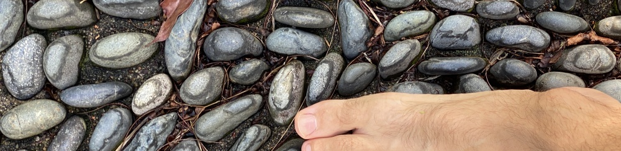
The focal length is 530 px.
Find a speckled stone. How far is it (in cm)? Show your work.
Location: (451, 65)
Edges: (418, 67), (487, 64)
Span in pixels = √((487 - 418)² + (67 - 64)²) = 69 px
Real span ≈ 5.1 cm
Distance = focal length × real span / span in pixels = 530 × 5.1 / 69 = 39.2 cm
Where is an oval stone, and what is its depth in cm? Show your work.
Location: (95, 94)
Edges: (60, 99), (132, 89)
Span in pixels = √((132 - 60)² + (99 - 89)²) = 73 px
Real span ≈ 5.5 cm
Distance = focal length × real span / span in pixels = 530 × 5.5 / 73 = 39.9 cm
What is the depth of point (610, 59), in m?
0.39
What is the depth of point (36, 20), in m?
0.40
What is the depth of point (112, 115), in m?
0.39
